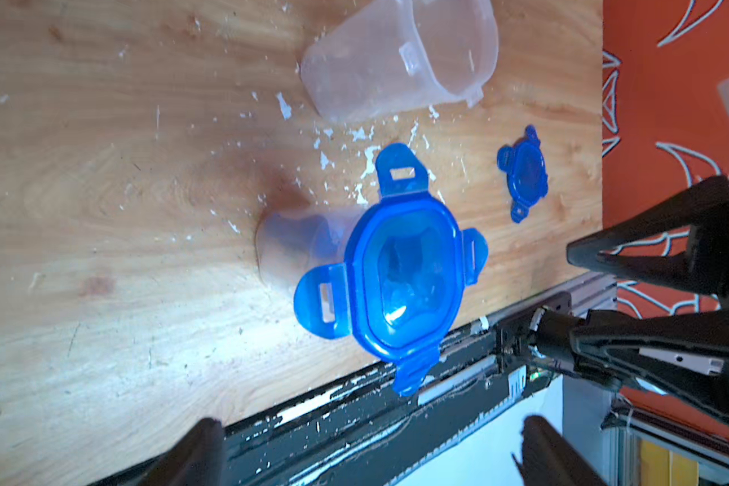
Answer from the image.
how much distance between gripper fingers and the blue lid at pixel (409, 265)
The gap from the gripper tips to the blue lid at pixel (409, 265) is around 114 millimeters.
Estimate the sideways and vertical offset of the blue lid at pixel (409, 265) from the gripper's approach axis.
The sideways and vertical offset from the gripper's axis to the blue lid at pixel (409, 265) is 20 millimeters right and 24 millimeters down.
